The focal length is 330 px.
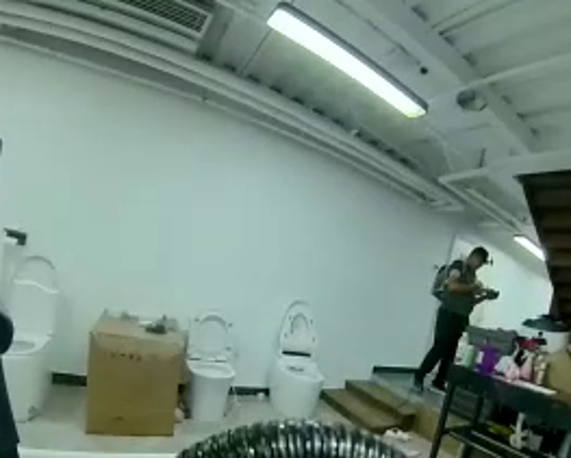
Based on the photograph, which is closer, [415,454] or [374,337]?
[415,454]

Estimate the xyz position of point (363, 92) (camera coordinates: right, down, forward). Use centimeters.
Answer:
(59.0, -116.8, 273.3)

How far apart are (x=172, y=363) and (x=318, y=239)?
176.6 cm

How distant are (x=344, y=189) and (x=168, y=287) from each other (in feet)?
6.101

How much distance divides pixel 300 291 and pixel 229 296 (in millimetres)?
673

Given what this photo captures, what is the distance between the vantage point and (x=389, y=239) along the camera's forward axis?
354.3 cm

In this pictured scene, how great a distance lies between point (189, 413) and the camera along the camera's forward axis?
2253 millimetres

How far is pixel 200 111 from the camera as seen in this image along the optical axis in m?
2.914

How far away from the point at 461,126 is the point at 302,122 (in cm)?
135.0

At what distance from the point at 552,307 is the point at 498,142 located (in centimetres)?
229.2

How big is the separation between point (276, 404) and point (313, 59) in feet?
9.338

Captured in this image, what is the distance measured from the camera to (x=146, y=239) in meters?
2.695

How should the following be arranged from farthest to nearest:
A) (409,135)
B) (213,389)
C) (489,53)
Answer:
(409,135) → (213,389) → (489,53)

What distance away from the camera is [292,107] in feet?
9.024

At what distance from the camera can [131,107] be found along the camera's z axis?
272.0cm

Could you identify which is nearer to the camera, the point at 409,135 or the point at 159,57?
the point at 159,57

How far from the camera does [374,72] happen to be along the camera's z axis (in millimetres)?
1933

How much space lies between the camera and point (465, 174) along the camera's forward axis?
2793mm

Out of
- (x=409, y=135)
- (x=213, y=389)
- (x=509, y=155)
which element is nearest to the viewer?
(x=213, y=389)

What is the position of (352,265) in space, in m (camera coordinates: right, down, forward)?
(0.679, 0.369, 3.350)

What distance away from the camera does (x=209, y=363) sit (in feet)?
8.221

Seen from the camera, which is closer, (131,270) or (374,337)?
(131,270)

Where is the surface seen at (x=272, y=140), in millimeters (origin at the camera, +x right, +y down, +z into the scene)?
(-133, -801, 3125)
